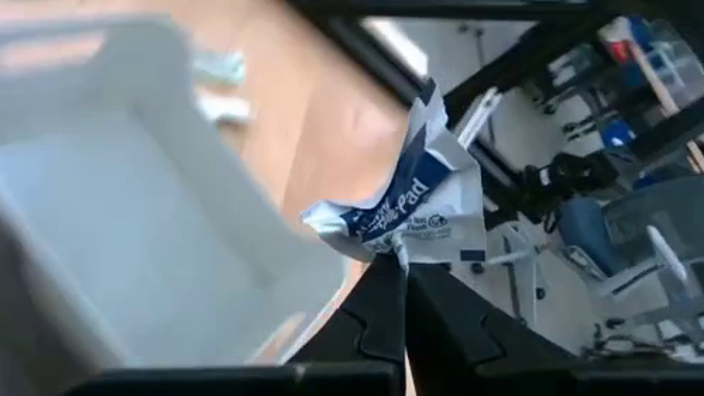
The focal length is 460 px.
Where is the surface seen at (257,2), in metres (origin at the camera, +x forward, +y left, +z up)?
(0.478, 0.100, 0.208)

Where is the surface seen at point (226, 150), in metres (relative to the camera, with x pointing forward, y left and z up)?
(0.289, 0.080, 0.030)

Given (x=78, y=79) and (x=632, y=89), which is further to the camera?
(x=632, y=89)

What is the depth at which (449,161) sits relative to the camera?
105 millimetres

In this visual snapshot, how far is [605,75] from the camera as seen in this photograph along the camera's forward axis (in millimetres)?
3902

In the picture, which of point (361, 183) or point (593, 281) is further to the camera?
point (593, 281)

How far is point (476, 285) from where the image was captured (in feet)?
7.093

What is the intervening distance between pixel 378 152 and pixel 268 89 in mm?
150

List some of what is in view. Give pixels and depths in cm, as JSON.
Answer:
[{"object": "pale grey tray", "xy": [112, 210], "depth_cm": 27.5}]

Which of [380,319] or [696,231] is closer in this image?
[380,319]

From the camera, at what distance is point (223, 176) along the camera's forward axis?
0.299m

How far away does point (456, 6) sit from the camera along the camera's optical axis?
0.502 meters

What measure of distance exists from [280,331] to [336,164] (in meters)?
0.226

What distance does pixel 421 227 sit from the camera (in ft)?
0.342

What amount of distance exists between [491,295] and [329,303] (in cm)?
213.3

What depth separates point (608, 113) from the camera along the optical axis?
3.896m

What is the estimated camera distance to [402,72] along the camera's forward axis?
0.617 meters

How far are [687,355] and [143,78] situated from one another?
151.87 inches
